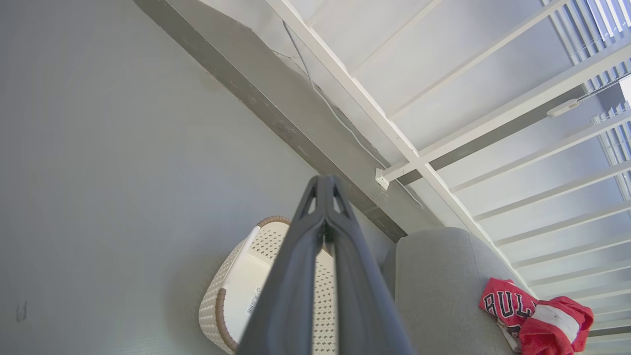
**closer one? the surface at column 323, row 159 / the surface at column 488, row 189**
The surface at column 323, row 159.

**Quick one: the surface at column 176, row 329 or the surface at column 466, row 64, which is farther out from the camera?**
The surface at column 466, row 64.

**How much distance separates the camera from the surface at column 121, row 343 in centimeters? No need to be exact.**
33 centimeters.

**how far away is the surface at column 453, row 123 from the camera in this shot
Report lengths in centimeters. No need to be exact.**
101 centimeters.

